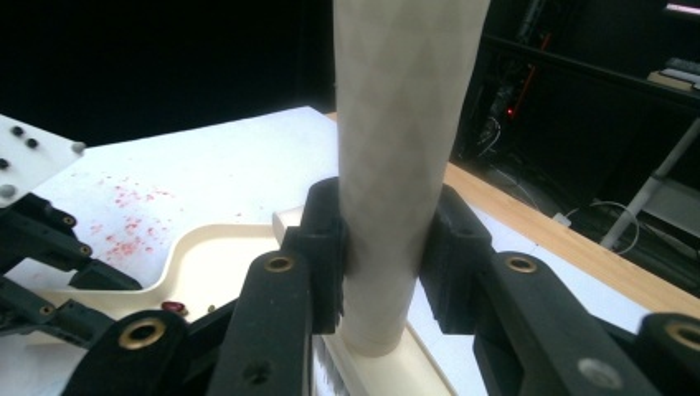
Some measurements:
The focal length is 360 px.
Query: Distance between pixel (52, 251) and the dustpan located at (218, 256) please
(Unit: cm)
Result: 11.1
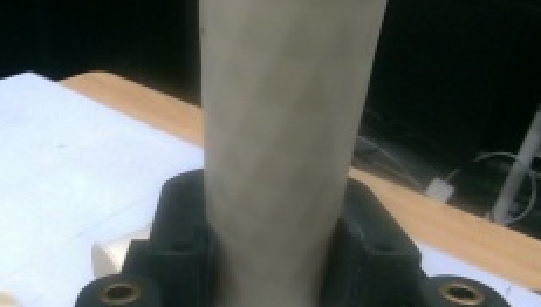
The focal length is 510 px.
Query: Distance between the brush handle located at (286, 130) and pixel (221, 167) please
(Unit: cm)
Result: 1.3
